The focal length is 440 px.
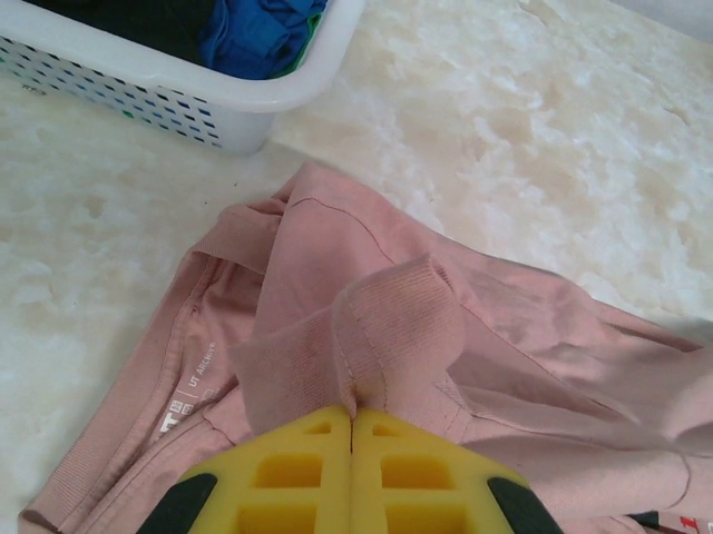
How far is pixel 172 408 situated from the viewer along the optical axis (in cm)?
21.4

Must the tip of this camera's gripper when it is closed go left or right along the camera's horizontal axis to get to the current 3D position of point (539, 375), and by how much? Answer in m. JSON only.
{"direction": "right", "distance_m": 0.112}

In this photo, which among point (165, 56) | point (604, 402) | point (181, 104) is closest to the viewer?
point (165, 56)

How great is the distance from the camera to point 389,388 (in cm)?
9.3

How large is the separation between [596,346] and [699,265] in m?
0.13

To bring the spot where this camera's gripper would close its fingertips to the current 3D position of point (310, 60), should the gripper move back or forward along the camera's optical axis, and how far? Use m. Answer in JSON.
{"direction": "forward", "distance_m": 0.088}

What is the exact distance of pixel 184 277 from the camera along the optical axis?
9.14 inches

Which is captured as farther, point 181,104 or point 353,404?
point 181,104

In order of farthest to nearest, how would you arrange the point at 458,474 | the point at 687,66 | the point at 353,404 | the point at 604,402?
the point at 687,66 > the point at 604,402 > the point at 353,404 > the point at 458,474

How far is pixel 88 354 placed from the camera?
0.723 ft

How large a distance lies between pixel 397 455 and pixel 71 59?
18.5cm

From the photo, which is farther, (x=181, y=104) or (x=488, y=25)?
(x=488, y=25)

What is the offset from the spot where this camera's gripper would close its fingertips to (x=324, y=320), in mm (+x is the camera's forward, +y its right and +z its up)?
(7, -6, 23)

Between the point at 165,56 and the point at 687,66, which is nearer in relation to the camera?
the point at 165,56

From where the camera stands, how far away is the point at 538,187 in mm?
323

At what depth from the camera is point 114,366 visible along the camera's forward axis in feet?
0.73

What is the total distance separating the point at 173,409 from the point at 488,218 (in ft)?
0.75

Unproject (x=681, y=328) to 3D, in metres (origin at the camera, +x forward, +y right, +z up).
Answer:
(0.308, 0.236, -0.041)

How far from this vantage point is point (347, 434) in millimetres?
77

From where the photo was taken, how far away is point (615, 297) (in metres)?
0.30

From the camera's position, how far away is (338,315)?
0.10 m

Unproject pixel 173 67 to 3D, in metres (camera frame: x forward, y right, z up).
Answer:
(0.166, -0.067, 0.078)

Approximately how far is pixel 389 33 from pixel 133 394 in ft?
1.02

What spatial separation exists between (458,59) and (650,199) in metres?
0.19

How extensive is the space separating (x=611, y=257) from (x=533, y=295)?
0.268 ft

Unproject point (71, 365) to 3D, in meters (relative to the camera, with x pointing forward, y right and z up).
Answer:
(0.217, -0.139, -0.047)

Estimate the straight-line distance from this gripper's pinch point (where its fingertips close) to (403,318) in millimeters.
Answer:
26
